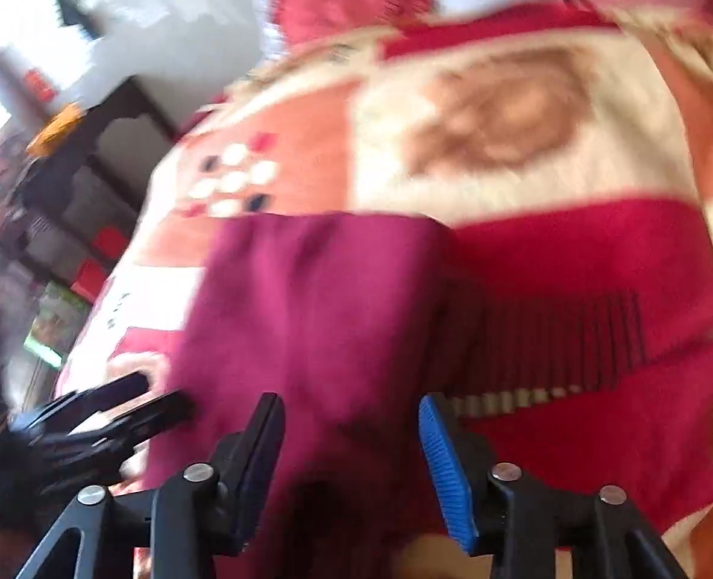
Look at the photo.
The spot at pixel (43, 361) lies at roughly 159 cm from the camera.
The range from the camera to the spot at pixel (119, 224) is 220 cm.
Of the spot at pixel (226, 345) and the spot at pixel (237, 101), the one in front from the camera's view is the spot at pixel (226, 345).
